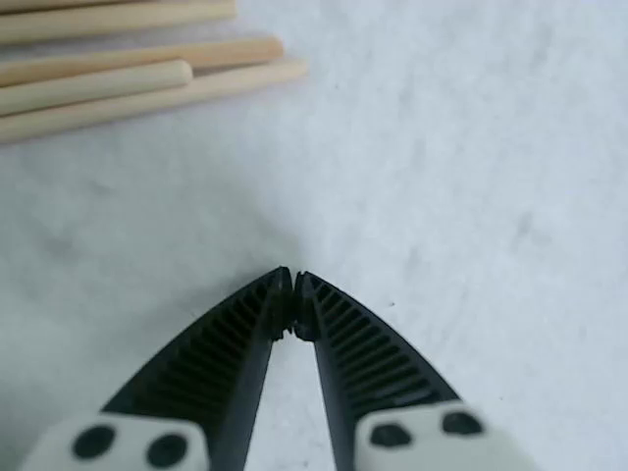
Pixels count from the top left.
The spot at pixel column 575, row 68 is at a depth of 17 centimeters.
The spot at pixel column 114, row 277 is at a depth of 13 centimeters.
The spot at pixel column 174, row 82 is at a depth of 12 centimeters.
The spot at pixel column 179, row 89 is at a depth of 12 centimeters.
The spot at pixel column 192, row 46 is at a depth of 12 centimeters.
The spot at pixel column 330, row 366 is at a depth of 10 centimeters.
